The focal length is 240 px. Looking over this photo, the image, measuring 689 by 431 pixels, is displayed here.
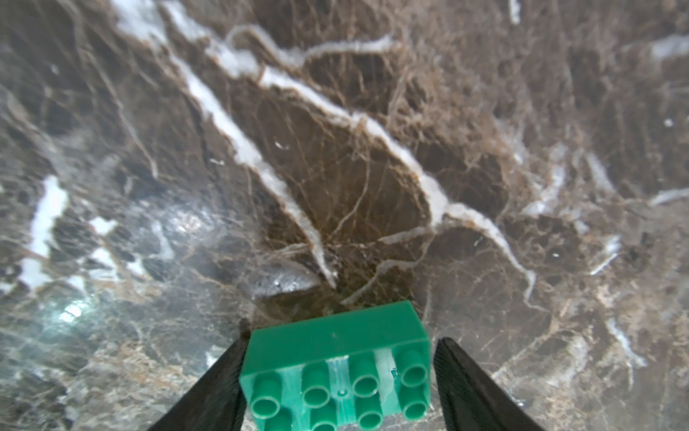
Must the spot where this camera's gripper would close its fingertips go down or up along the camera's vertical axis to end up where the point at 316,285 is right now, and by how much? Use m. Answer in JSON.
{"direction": "up", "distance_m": 0.026}

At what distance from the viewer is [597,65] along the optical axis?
0.076 meters

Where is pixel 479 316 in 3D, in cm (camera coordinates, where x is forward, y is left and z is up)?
(10.5, -6.0, -4.1)

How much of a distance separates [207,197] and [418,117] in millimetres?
71

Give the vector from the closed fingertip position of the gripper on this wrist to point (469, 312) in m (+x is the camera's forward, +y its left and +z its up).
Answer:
(0.008, -0.055, 0.012)

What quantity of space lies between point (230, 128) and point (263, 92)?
0.045ft

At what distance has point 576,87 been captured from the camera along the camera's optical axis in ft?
0.255

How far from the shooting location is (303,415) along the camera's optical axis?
81mm

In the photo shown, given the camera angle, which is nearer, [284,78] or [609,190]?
[284,78]

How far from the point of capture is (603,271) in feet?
0.342

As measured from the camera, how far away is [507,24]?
70 mm

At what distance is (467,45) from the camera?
0.071m

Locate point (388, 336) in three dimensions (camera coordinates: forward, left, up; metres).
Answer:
(0.081, -0.016, -0.038)

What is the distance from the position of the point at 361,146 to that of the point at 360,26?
0.099ft

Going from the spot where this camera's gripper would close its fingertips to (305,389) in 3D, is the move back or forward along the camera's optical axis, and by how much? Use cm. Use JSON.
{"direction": "back", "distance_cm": 2.2}

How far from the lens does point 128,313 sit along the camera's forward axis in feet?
0.283

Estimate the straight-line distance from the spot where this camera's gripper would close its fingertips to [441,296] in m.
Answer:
0.046

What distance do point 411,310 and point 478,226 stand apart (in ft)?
0.126

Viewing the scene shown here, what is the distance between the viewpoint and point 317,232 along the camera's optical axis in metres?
0.084

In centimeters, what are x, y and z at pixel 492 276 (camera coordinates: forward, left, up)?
(9.8, -6.2, -2.3)

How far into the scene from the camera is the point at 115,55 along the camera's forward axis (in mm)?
63

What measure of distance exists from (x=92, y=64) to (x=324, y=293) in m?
0.092

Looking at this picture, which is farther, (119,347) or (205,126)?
(119,347)

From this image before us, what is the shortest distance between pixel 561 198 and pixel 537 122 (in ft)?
0.100
